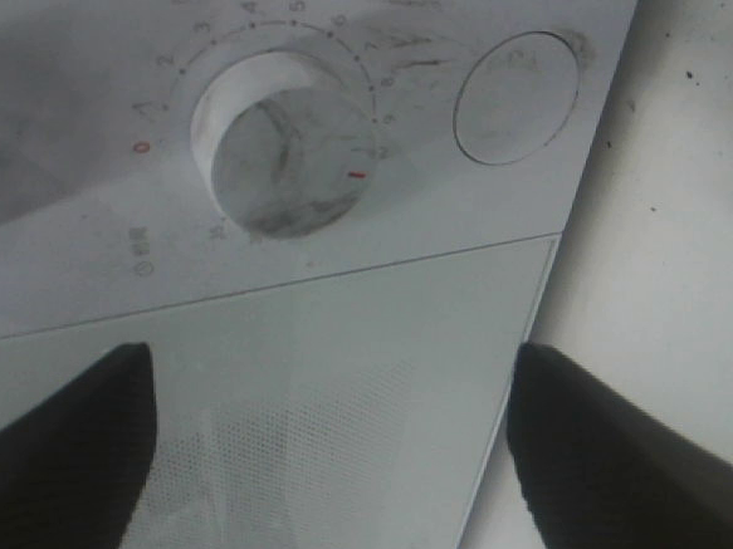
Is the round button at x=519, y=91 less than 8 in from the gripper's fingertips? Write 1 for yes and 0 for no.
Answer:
1
